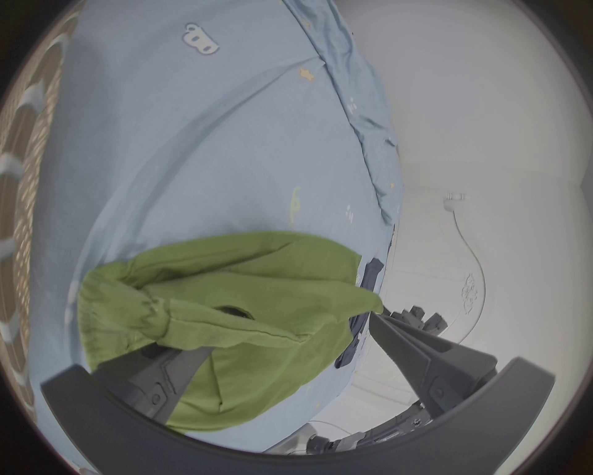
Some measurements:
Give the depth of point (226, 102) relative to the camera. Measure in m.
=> 0.119m
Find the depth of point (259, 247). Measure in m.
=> 0.150m
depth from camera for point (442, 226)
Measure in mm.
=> 844mm
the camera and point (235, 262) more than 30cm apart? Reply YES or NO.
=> NO
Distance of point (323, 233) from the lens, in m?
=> 0.284m
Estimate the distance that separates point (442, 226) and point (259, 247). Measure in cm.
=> 123.6cm
